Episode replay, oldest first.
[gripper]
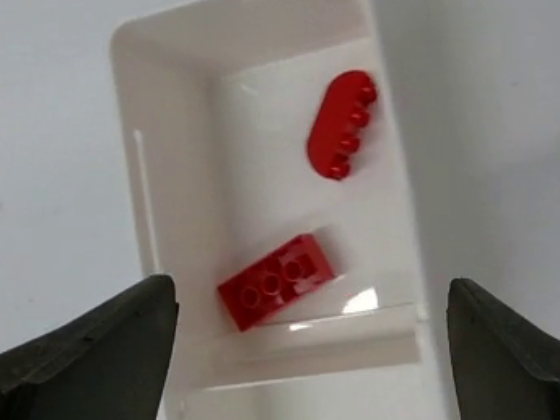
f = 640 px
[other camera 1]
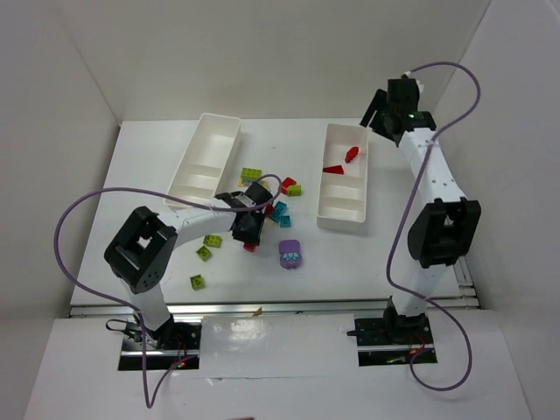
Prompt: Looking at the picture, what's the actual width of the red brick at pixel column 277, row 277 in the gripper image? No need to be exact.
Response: 31 mm.

